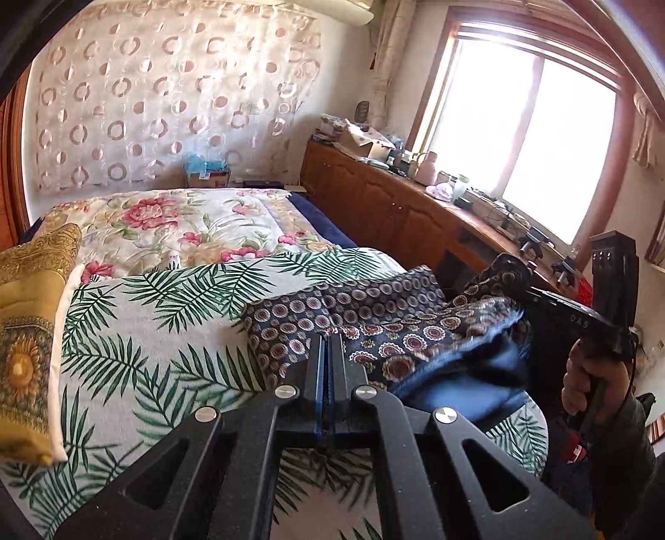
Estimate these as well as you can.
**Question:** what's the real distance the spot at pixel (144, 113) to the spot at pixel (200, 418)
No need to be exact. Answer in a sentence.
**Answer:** It's about 188 cm.

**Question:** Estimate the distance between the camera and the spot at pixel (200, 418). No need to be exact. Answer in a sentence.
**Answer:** The spot at pixel (200, 418) sits about 6 cm away.

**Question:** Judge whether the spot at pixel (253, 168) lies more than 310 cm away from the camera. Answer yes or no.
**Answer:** no

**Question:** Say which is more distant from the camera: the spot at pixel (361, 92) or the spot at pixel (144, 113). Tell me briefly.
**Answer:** The spot at pixel (361, 92).

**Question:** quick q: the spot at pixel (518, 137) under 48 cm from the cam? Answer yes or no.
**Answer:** no

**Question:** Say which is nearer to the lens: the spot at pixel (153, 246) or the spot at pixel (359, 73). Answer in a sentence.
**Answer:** The nearer one is the spot at pixel (153, 246).

